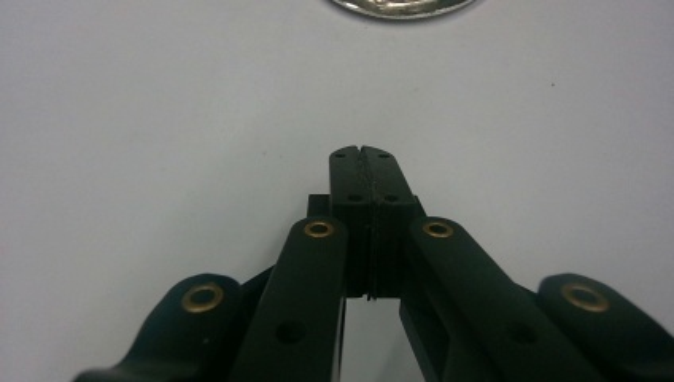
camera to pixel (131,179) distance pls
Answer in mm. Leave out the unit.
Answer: 140
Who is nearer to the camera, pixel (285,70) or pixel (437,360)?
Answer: pixel (437,360)
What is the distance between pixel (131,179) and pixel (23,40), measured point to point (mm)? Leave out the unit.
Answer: 116
